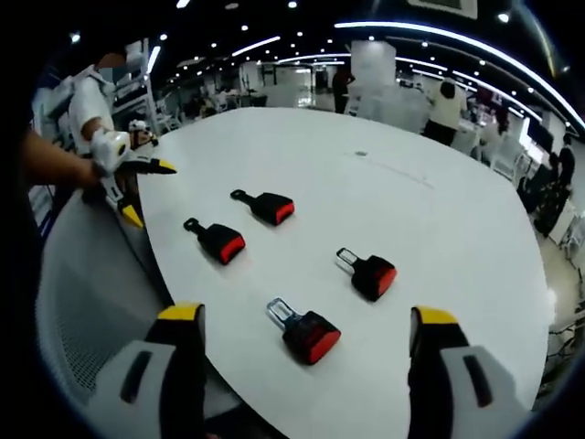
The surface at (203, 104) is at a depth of 402.2 centimeters.
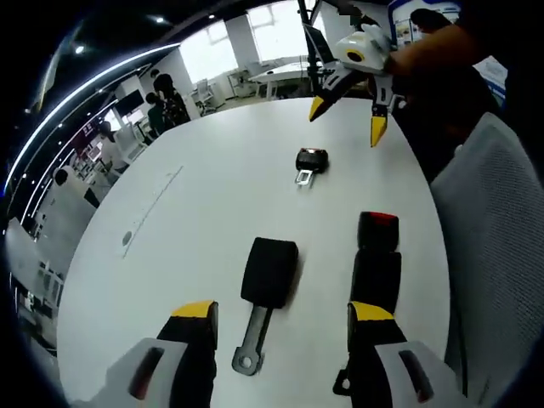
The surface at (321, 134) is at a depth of 37.6 centimeters.
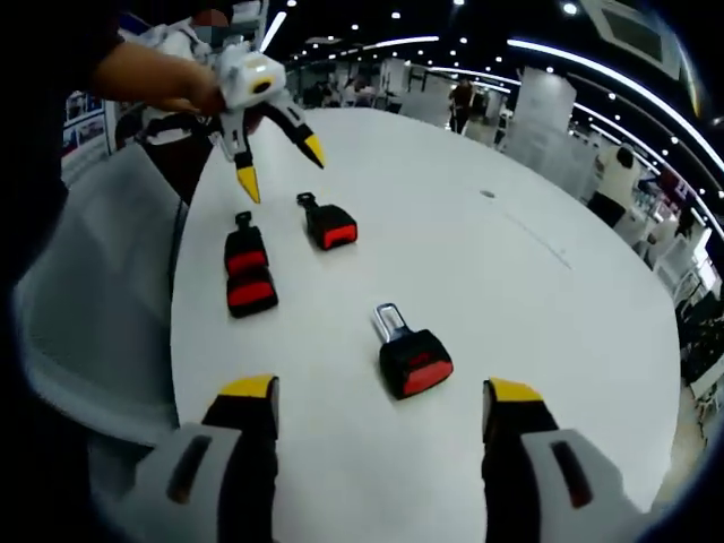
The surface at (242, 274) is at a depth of 21.8 centimeters.
